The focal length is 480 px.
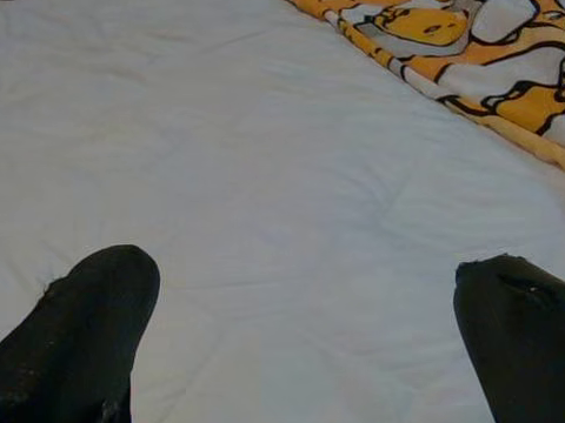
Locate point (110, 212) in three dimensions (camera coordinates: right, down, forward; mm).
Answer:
(-155, 1, 430)

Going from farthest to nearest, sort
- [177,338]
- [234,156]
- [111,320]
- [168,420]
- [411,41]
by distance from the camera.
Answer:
[411,41] > [234,156] > [177,338] > [168,420] > [111,320]

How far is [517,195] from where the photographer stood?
39.3 centimetres

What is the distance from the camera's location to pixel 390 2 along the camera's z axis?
71.1 cm

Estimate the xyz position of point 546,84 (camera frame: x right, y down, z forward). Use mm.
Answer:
(237, -114, 451)

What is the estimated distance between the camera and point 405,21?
645 mm

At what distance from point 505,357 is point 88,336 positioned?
0.221ft

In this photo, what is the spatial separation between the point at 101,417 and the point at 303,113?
1.552 feet

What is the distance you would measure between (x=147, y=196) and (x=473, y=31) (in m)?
0.413

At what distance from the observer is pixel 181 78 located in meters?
0.622

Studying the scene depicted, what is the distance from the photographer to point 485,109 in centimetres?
47.2

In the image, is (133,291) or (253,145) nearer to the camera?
(133,291)

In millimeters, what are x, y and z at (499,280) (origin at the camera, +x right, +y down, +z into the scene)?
(38, 12, 87)

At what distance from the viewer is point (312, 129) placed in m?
0.497

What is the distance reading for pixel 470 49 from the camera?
0.556 m

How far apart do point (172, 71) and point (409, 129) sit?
32.9 cm

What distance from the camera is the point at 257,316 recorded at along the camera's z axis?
329 millimetres

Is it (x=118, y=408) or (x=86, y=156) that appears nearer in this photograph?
(x=118, y=408)

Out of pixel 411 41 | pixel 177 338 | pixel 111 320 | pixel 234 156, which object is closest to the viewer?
pixel 111 320

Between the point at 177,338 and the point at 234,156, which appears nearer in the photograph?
the point at 177,338

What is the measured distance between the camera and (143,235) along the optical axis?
15.82 inches

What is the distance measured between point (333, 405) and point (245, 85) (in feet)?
1.356

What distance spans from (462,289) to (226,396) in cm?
22.3
